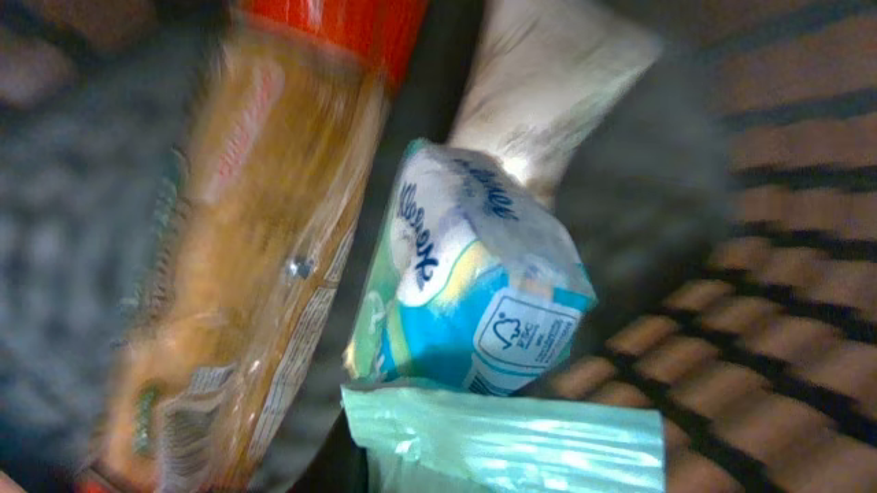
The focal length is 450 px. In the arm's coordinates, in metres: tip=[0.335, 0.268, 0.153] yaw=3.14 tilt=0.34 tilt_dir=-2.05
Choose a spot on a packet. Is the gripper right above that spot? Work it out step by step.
Packet: at (309, 67)
Where the gripper would land: (397, 278)
Error right in the picture ~ -0.031 m
Error up in the picture ~ 0.084 m
Picture right, in the arm's axes = (cos(yaw), sin(yaw)) = (cos(3.14), sin(3.14)) = (-1.000, 0.002)
Picture up, in the arm's axes = (-sin(yaw), cos(yaw)) = (-0.002, -1.000)
Move = error right * picture right + error up * picture up = -0.031 * (-1.000, 0.002) + 0.084 * (-0.002, -1.000) = (0.031, -0.084) m
Goal = tip + move = (0.335, 0.268) + (0.031, -0.084) = (0.366, 0.184) m
Length of the move = sqrt(0.031**2 + (-0.084)**2) = 0.090 m
Lined up (within 0.02 m)? 0.090 >= 0.02, so no
